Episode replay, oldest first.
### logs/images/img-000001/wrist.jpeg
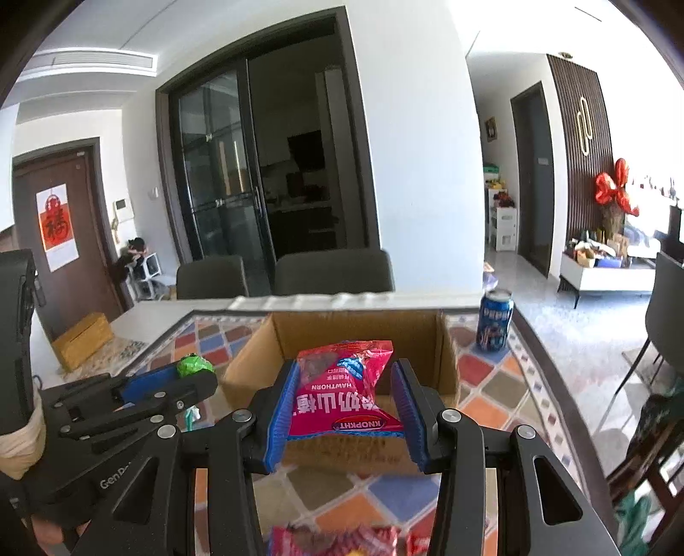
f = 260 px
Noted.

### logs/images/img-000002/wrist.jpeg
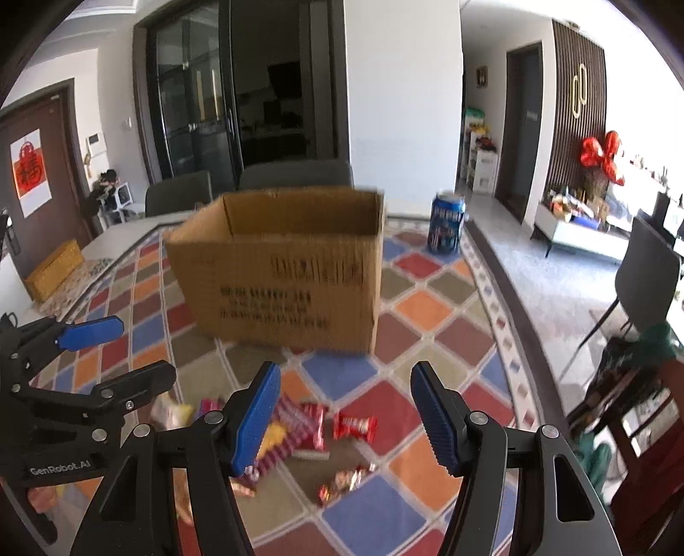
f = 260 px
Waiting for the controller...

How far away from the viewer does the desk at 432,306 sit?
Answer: Approximately 35.8 cm
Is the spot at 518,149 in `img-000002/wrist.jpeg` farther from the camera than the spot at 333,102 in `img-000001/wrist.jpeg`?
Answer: Yes
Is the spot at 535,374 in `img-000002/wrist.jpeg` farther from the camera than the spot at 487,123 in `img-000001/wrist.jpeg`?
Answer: No
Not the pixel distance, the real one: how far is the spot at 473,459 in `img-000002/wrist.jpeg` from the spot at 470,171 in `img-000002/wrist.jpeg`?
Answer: Approximately 380.6 cm
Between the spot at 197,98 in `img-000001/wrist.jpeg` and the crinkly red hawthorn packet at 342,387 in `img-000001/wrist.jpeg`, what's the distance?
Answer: Approximately 217.3 cm
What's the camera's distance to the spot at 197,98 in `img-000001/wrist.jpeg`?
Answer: Approximately 129.0 cm
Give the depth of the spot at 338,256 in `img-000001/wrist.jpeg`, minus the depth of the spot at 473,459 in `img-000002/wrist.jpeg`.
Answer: 71.2 cm
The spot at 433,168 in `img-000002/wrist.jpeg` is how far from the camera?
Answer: Approximately 125.0 cm
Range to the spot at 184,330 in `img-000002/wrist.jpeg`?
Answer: Approximately 33.7 cm
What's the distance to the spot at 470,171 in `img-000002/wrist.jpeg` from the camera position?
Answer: Approximately 302.2 cm
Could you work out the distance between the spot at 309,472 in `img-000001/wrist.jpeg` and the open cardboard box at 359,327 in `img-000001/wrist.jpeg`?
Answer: Approximately 20.0 cm
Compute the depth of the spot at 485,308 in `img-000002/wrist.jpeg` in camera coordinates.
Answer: Approximately 34.8 cm
